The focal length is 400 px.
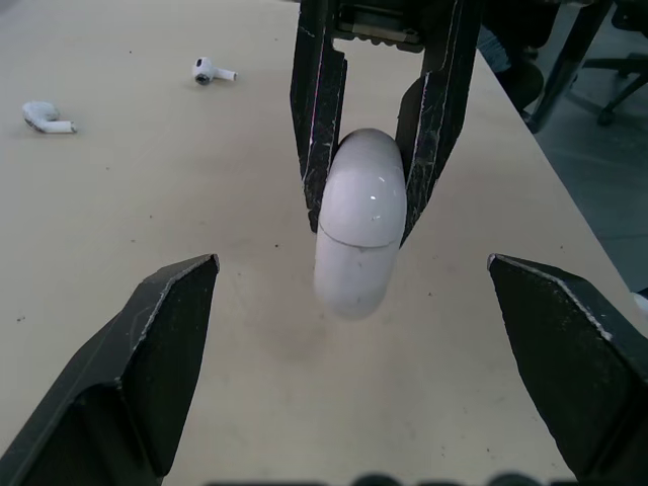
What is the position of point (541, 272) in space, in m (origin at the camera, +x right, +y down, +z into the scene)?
(0.044, 0.006, 0.081)

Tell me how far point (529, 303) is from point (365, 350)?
0.076 metres

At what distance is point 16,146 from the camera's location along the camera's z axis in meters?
0.209

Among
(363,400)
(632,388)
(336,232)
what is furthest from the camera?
(363,400)

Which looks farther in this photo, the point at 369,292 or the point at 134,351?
the point at 369,292

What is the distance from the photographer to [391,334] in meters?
0.153

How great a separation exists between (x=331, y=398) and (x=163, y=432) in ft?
0.254

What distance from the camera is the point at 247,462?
0.121 metres

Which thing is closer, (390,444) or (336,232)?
(336,232)

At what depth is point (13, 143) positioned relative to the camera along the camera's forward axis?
8.30 inches

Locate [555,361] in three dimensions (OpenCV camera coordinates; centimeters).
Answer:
(4.4, 2.3, 7.5)

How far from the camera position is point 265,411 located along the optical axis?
0.430ft

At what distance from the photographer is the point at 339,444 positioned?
0.415 feet

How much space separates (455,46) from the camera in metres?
0.112

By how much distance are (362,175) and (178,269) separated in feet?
0.148

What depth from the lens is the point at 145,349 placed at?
0.064 metres

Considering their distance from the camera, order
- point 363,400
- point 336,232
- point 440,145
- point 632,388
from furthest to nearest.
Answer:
point 363,400 > point 440,145 > point 336,232 > point 632,388

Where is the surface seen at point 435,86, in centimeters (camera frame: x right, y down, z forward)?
(3.0, -4.3, 10.8)

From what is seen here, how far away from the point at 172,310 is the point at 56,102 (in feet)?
0.767

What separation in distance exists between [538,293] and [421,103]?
58 millimetres

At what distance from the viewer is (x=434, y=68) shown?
11.6 centimetres

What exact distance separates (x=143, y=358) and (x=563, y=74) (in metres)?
0.959

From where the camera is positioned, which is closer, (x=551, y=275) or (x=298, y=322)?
(x=551, y=275)
